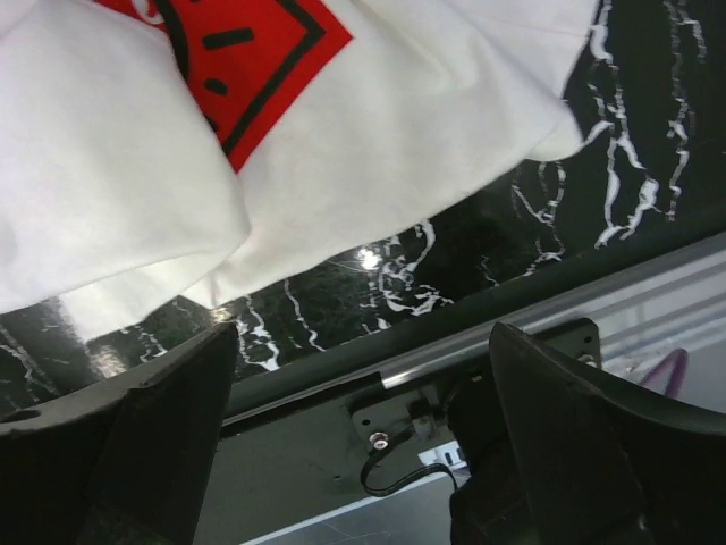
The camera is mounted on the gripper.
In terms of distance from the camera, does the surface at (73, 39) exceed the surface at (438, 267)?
No.
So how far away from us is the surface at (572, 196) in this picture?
Close to 11.4 inches.
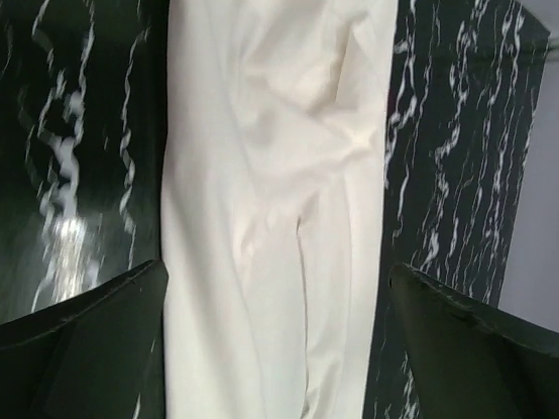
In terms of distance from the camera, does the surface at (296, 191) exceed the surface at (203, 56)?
Yes.
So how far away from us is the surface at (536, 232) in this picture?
Close to 27.4 inches.
